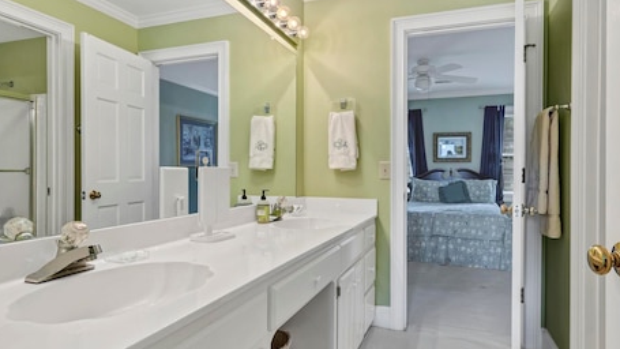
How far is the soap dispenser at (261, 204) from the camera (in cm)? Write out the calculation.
Edge pixels: (262, 189), (262, 223)
Real size ≈ 19.8 cm
Size in the image = 223 - 189 = 34 px
Focal length ≈ 370 px
Depth = focal length × real size / size in the image = 370 × 19.8 / 34 = 215.5 cm
